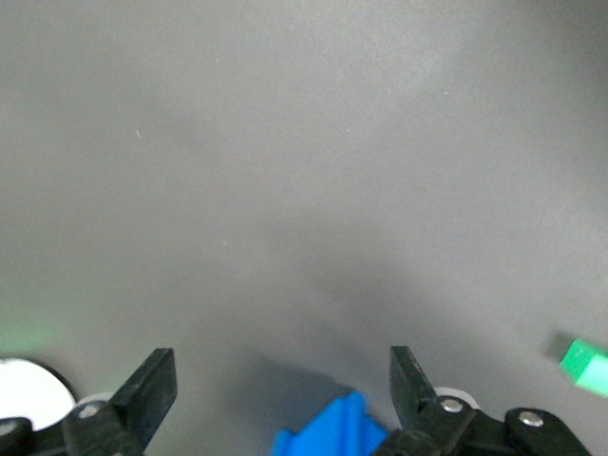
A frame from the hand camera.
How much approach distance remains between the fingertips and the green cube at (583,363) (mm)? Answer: 210 mm
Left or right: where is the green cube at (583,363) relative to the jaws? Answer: right
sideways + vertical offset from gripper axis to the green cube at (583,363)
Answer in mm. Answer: right by 299 mm, down by 93 mm
